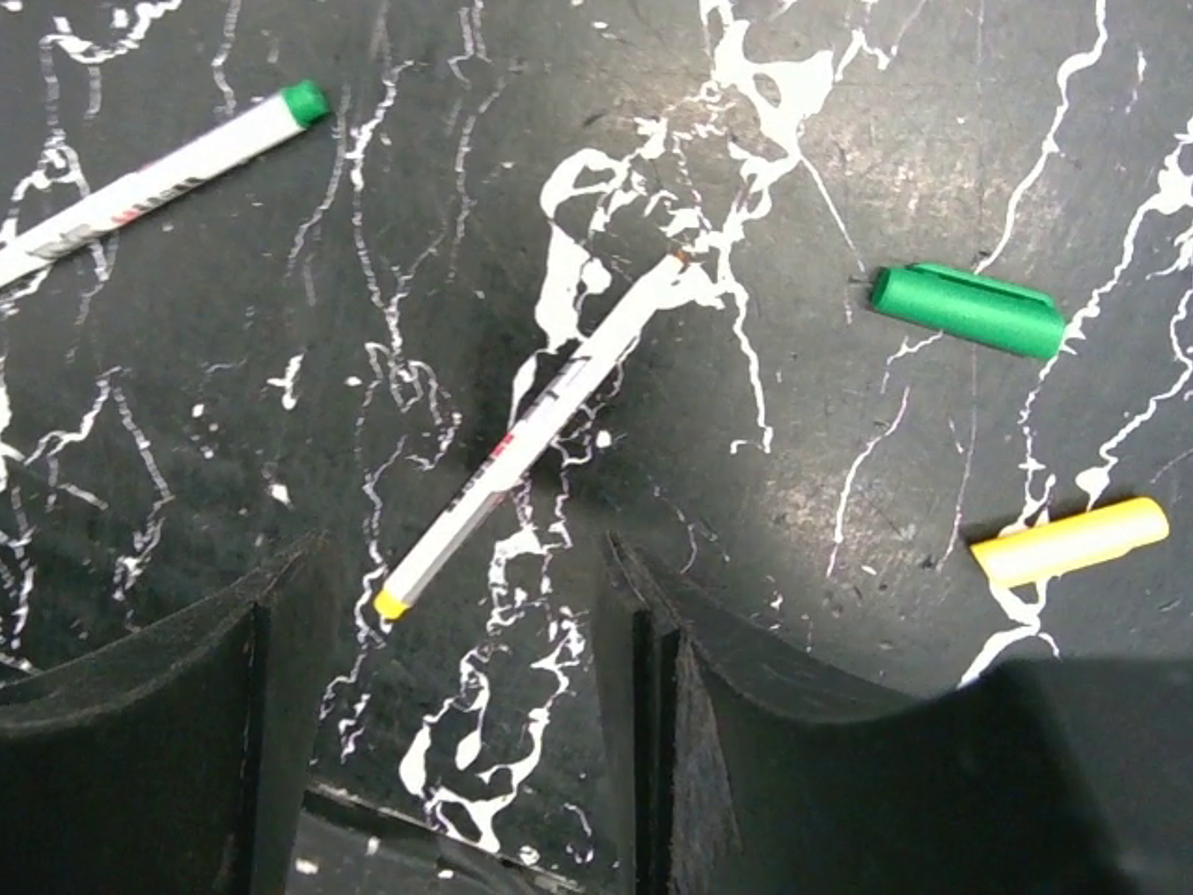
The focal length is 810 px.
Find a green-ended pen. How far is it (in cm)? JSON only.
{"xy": [137, 187], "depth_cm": 21.6}
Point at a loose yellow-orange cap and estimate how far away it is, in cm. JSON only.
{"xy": [1067, 541], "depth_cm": 19.8}
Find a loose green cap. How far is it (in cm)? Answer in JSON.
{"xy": [968, 308], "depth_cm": 18.6}
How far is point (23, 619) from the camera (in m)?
0.273
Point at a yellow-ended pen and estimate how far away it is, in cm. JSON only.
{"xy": [528, 439], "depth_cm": 21.4}
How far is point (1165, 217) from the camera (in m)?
0.182
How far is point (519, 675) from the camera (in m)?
0.244
